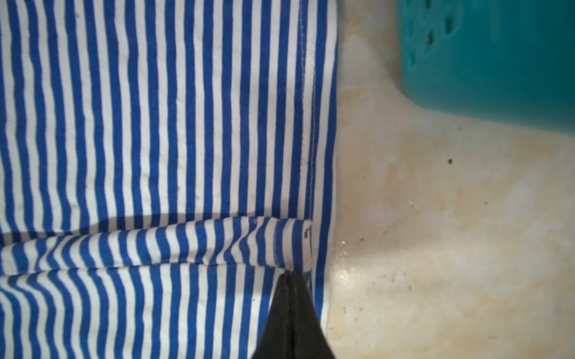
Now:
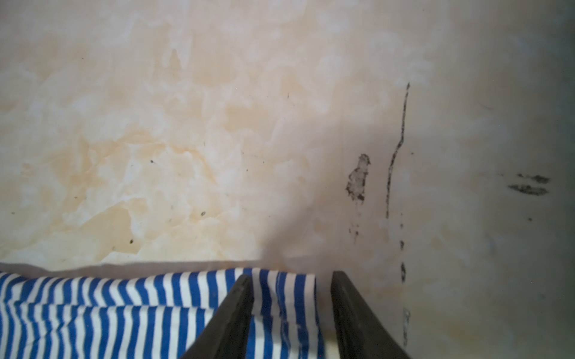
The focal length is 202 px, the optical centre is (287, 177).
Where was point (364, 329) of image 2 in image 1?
on the gripper
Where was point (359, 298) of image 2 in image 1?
on the gripper
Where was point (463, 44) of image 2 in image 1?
out of view
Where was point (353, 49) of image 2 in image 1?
out of view
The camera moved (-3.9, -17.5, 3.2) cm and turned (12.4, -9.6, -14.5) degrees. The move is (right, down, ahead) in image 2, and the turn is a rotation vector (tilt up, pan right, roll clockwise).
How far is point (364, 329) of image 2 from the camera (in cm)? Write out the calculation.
Same point in image 1: it moves with the camera, so can't triangulate
Estimated depth ≈ 6.5 cm
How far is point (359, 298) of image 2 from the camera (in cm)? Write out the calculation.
Same point in image 1: it moves with the camera, so can't triangulate
Estimated depth ≈ 7.9 cm
